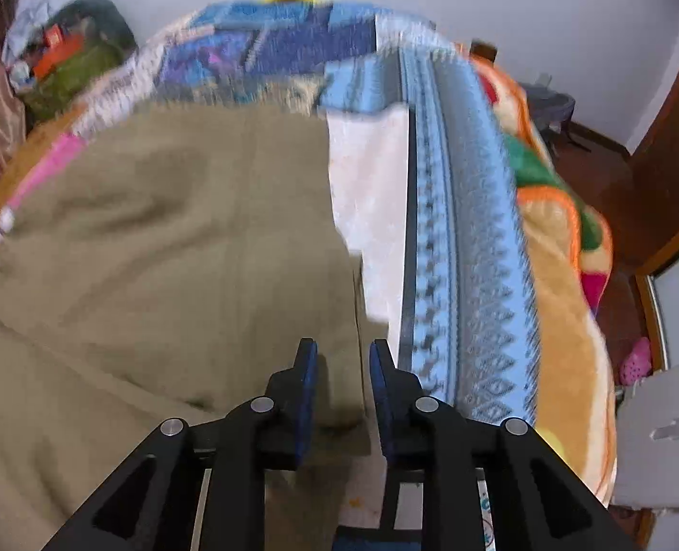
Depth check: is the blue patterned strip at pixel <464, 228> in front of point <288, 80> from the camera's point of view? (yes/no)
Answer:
yes
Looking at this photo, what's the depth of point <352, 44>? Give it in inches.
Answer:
Somewhere near 12.7 in.
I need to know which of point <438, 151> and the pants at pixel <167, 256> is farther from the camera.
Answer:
It would be point <438, 151>.
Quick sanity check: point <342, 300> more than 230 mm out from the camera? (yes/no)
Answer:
no
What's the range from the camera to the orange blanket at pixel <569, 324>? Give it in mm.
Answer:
Roughly 157 mm.
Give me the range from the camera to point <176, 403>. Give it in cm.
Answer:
11.7 cm, roughly.
